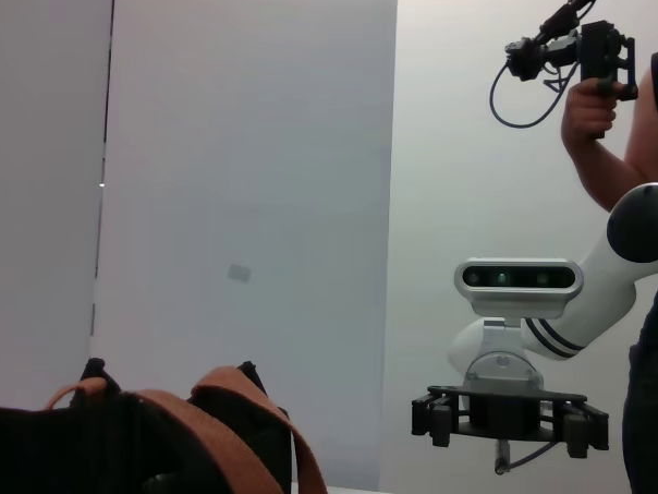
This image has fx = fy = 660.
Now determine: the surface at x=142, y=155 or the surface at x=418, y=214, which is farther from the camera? The surface at x=418, y=214 is the farther one.
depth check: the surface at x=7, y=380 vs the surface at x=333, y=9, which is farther The surface at x=333, y=9 is further.
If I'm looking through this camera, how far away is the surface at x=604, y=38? Depth: 81.2 centimetres.
